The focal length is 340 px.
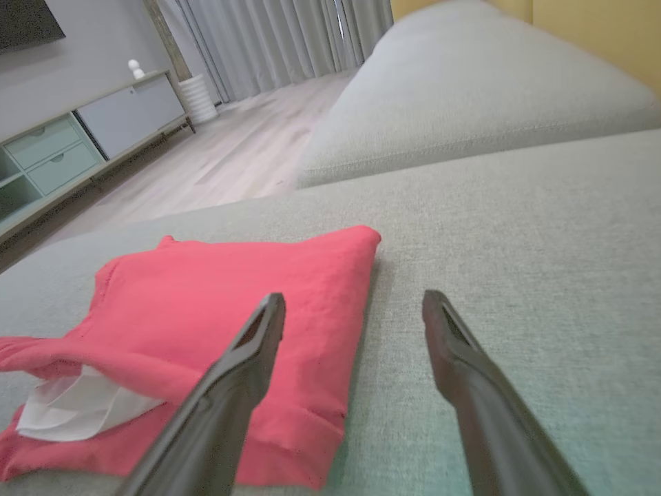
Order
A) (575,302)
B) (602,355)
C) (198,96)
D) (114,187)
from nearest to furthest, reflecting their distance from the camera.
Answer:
1. (602,355)
2. (575,302)
3. (114,187)
4. (198,96)

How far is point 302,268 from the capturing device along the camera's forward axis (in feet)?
0.614

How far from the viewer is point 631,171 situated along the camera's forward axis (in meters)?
0.232

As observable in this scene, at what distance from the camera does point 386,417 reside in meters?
0.139

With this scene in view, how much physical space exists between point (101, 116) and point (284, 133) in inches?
44.65

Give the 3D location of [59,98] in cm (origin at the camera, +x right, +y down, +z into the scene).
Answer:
(-172.9, -95.1, 226.3)

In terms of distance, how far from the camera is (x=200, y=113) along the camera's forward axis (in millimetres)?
3158

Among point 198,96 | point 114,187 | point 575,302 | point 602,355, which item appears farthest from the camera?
point 198,96

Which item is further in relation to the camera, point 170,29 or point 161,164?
point 170,29

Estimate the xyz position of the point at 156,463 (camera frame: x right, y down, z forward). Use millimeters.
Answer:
(-30, 37, 56)

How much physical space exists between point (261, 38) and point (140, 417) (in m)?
3.941

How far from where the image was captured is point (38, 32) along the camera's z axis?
2.112m

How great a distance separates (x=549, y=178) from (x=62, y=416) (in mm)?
349

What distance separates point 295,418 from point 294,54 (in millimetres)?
3880

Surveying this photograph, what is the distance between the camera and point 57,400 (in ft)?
0.589

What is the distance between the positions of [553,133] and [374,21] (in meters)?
3.276

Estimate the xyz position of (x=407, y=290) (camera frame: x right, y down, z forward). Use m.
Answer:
(0.044, 0.024, 0.193)

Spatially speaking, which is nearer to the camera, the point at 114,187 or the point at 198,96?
the point at 114,187

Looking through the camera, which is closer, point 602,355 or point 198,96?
point 602,355

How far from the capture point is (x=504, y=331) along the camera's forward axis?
15.3 centimetres

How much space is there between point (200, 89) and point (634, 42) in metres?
3.246

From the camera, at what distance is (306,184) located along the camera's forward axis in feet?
1.843

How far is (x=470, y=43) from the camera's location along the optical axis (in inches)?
32.69
